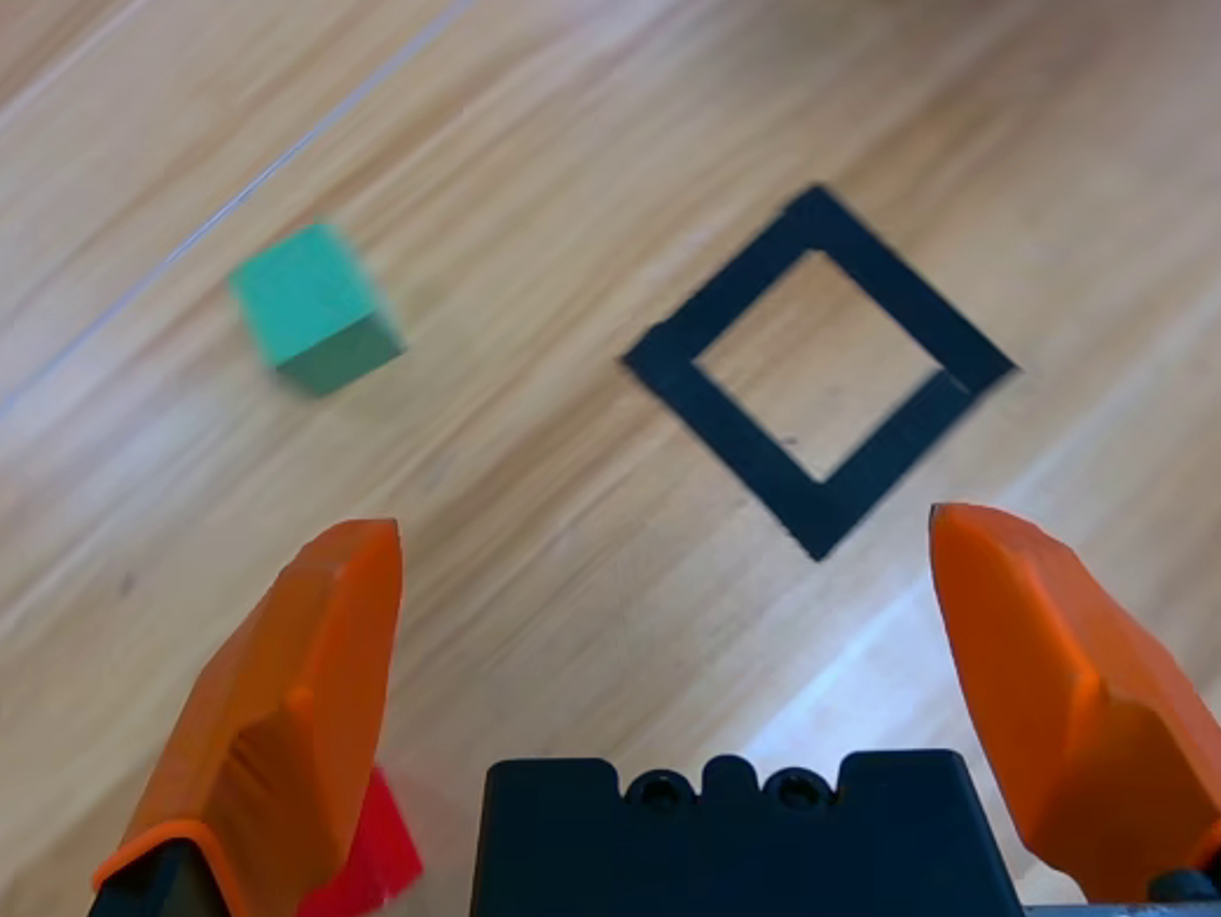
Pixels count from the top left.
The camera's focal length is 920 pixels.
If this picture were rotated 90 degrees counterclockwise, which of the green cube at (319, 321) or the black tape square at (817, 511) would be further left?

The green cube.

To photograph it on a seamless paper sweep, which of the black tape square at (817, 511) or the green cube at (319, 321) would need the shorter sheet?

The green cube.

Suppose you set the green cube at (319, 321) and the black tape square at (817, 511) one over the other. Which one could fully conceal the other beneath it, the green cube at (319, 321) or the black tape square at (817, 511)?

The black tape square.

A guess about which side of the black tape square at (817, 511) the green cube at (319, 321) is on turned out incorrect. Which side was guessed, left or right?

Right.

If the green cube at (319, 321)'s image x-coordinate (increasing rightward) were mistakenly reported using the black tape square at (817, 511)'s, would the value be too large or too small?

Too large.

